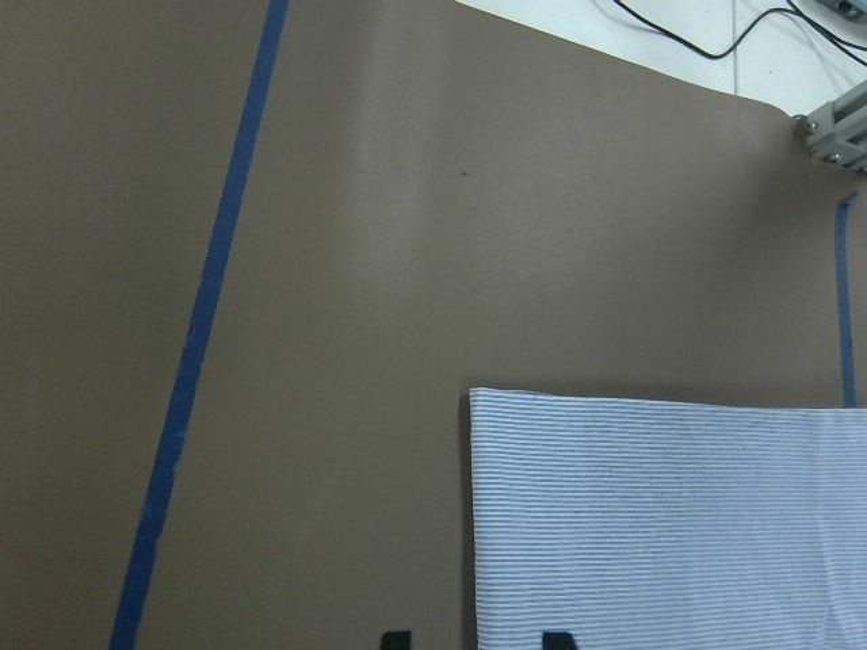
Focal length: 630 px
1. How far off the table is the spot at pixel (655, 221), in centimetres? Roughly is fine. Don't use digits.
Zero centimetres
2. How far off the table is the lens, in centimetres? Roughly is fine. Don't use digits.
Thirty-one centimetres
